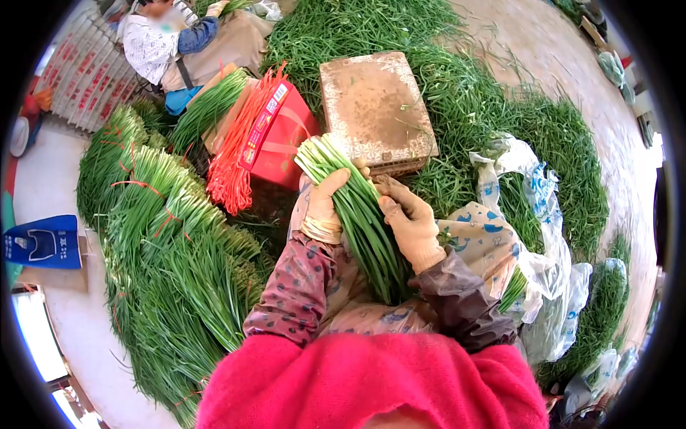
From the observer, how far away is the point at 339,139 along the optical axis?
0.64 m

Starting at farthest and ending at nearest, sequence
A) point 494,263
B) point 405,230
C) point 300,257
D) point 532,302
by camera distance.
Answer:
point 532,302, point 494,263, point 300,257, point 405,230

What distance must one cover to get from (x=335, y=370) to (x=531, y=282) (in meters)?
0.77

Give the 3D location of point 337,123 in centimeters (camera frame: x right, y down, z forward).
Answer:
(0.2, -29.3, 64.3)

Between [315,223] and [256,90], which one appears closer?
[315,223]

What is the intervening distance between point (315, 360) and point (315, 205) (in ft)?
0.71

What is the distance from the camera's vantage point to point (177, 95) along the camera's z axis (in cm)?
76.9

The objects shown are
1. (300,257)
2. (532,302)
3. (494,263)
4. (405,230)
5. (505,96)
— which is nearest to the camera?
(405,230)

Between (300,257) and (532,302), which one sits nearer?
(300,257)

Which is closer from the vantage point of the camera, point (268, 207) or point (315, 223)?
point (315, 223)

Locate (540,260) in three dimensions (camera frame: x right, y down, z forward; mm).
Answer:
(780, 166, 548)

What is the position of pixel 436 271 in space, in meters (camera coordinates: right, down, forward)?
(0.140, 0.076, 0.279)

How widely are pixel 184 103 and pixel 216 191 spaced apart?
2.312 feet

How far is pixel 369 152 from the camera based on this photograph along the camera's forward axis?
2.072ft

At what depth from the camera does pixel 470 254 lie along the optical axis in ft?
1.44

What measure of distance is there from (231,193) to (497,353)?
659 mm

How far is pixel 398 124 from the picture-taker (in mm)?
618

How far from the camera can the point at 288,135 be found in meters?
0.65

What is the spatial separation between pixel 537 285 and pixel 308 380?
846mm

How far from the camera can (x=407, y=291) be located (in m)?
0.36

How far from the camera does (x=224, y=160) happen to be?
530 millimetres

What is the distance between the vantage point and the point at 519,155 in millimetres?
593

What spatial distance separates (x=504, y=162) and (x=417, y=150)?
36.3cm
